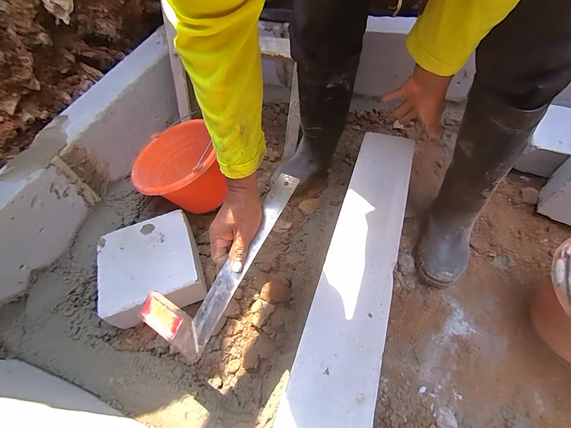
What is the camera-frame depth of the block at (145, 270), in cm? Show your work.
Edge pixels: (97, 288), (198, 253)
Actual span parallel to the image plane ~ 24.4 cm
Apparent span = sqrt((198 - 97)**2 + (288 - 253)**2) = 107 px
Focal length ~ 270 px
Distance = focal length * actual span / apparent span = 270 * 24.4 / 107 = 61.6 cm
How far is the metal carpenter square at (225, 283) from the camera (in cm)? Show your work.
Edge pixels: (282, 173), (179, 352)
Actual span parallel to the image plane ~ 32.1 cm
Apparent span = sqrt((282 - 179)**2 + (352 - 173)**2) = 207 px
Distance = focal length * actual span / apparent span = 270 * 32.1 / 207 = 41.9 cm
